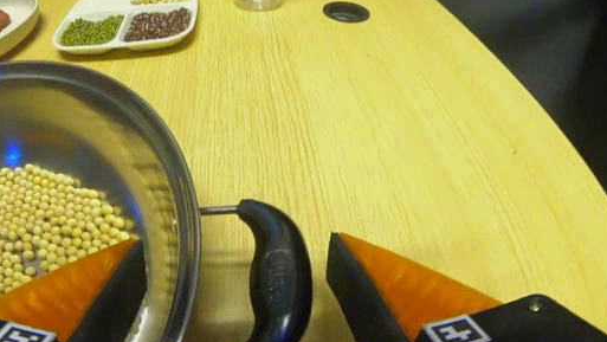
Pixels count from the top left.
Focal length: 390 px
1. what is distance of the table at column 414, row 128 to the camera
The distance from the camera to the table at column 414, row 128 is 0.276 metres.
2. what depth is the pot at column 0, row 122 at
The camera sees the pot at column 0, row 122 at a depth of 0.193 metres.
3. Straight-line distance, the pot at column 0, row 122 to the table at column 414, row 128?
The segment joining the pot at column 0, row 122 and the table at column 414, row 128 has a length of 0.296 metres.
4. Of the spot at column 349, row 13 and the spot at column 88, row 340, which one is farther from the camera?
From the camera's viewpoint, the farther of the spot at column 88, row 340 and the spot at column 349, row 13 is the spot at column 349, row 13.
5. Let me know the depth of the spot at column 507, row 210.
From the look of it, the spot at column 507, row 210 is 0.226 metres from the camera.
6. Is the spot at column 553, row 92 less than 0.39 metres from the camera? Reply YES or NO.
NO.
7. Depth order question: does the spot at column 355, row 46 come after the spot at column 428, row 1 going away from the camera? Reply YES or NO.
NO.
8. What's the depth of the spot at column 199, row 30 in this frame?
From the lens, the spot at column 199, row 30 is about 0.359 metres away.
